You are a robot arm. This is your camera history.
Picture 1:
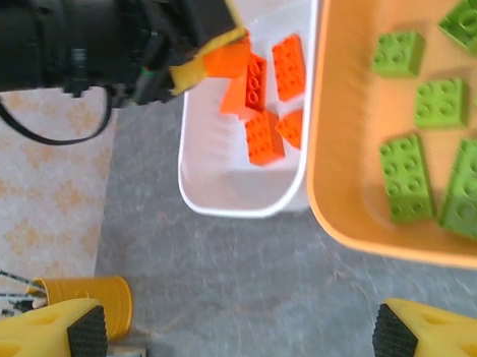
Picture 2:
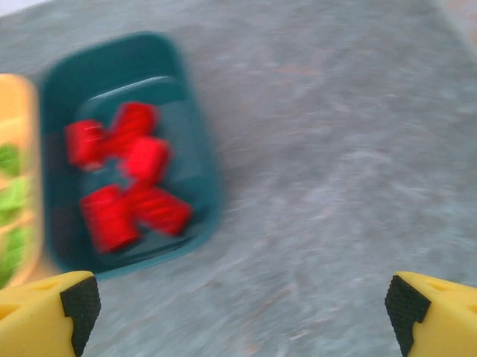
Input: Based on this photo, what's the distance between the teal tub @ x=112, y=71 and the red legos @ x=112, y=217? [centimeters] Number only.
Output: 17.3
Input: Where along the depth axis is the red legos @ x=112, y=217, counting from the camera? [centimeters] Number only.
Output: 29.1
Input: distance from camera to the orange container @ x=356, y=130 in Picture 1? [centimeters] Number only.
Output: 32.7
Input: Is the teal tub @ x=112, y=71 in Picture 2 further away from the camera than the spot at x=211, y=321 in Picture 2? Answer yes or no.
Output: Yes
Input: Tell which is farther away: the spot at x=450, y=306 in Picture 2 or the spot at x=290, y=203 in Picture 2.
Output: spot at x=290, y=203 in Picture 2
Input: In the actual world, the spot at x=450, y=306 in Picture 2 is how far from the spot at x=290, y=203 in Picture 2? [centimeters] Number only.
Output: 23.3
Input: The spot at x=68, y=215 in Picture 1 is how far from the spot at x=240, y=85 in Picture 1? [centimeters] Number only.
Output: 44.1
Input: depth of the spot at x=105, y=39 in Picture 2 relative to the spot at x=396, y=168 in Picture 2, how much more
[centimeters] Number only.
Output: 10.3
